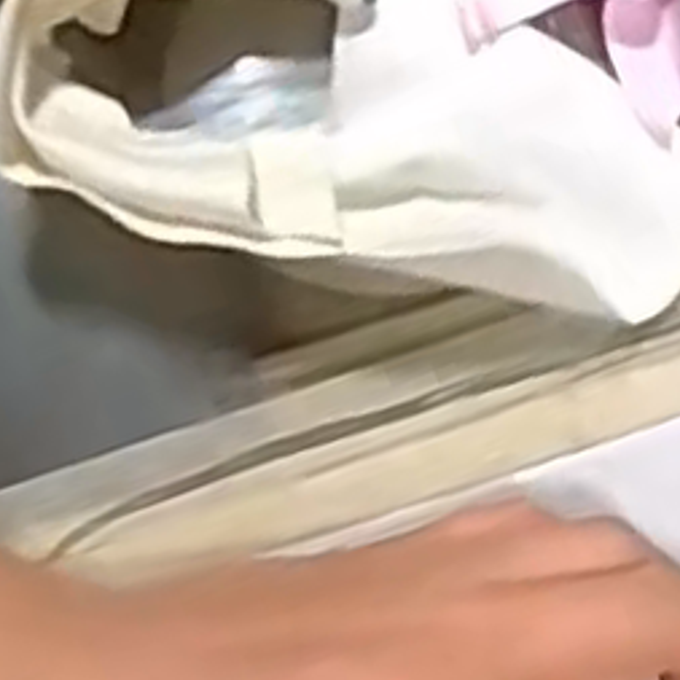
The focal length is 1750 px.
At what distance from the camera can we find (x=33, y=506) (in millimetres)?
341

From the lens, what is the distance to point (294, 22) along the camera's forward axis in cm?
36.2

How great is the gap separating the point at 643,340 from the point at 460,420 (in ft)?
0.130

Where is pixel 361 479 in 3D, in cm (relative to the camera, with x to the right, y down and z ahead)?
(0.4, 2.7, 34.0)

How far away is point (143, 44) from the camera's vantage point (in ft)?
1.180

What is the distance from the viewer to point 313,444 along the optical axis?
34.2 cm

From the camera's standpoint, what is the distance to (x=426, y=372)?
344 millimetres

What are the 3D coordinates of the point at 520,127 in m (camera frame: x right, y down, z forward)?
(0.037, -0.043, 0.353)

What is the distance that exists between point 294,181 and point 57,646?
0.345 feet

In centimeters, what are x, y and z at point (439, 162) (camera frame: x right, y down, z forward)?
(2.0, -3.6, 34.9)

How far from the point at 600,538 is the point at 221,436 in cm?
8.1

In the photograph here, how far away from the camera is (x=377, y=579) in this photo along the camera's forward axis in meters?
0.300

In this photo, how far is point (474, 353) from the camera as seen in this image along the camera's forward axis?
13.57 inches

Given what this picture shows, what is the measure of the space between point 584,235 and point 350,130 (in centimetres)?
5.2

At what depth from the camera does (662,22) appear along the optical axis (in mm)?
361

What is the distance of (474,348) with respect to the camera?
1.132ft

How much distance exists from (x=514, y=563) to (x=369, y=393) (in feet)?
0.186
